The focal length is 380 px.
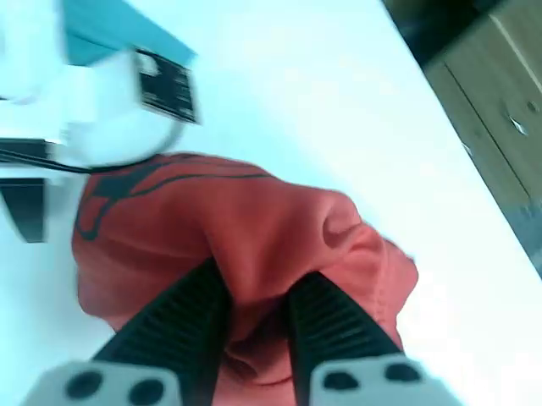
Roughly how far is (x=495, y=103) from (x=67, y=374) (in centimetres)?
111.5

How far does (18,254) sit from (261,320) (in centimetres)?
24.1

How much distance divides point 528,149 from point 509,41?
28.7 cm

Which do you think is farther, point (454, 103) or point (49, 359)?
point (454, 103)

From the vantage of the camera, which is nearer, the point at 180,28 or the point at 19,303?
the point at 19,303

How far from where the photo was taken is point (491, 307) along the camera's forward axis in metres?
0.40

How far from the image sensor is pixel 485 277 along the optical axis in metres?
0.41

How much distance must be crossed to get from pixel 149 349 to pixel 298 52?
1.208 ft

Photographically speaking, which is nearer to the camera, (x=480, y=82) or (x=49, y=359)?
(x=49, y=359)

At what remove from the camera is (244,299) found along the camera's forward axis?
0.381 feet

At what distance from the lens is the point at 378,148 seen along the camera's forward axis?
40.4 centimetres

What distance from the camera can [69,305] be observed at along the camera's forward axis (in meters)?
0.28

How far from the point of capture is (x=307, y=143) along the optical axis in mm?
379

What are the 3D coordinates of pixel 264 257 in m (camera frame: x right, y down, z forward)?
(0.000, 0.019, 0.120)

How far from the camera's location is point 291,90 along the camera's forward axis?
1.273 feet

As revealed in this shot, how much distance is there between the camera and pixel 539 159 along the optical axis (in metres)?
0.97

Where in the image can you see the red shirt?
(254, 211)

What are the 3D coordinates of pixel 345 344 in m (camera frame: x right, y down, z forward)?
(0.019, 0.034, 0.090)
